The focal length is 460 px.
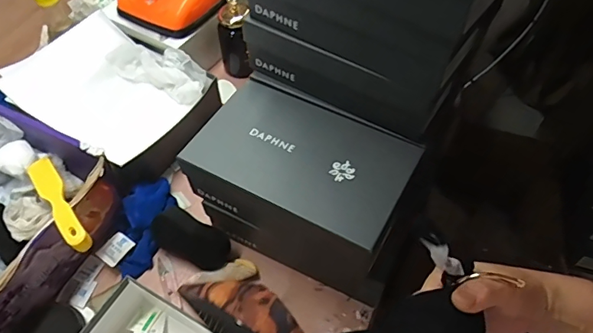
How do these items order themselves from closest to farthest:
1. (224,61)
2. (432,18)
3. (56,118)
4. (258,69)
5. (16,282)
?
(432,18), (16,282), (258,69), (56,118), (224,61)

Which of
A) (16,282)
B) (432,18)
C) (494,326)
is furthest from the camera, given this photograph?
(16,282)

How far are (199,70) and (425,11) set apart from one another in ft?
1.676

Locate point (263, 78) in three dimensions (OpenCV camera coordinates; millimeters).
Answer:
(-53, -140, 734)

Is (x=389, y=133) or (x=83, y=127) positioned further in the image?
(x=83, y=127)

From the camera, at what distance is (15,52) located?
1033 millimetres

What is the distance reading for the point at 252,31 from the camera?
2.225 feet

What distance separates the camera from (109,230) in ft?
2.565

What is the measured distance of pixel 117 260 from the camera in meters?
0.739

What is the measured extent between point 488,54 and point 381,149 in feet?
1.874

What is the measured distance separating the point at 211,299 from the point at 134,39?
0.699 metres

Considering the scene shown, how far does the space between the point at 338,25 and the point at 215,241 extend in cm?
38.5

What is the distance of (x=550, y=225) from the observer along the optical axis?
1.048 metres

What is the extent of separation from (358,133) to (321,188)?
104mm

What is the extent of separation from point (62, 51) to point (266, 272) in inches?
22.50

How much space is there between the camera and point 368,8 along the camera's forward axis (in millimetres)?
523

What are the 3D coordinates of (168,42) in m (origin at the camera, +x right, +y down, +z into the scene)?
(-0.252, -0.243, 0.910)

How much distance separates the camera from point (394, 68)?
1.889ft

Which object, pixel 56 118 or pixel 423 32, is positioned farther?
pixel 56 118

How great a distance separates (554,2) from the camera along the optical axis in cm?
91.1

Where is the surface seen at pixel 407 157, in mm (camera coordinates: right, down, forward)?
(151, -12, 631)

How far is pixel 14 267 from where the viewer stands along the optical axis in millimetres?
614

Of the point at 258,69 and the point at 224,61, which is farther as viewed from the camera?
the point at 224,61
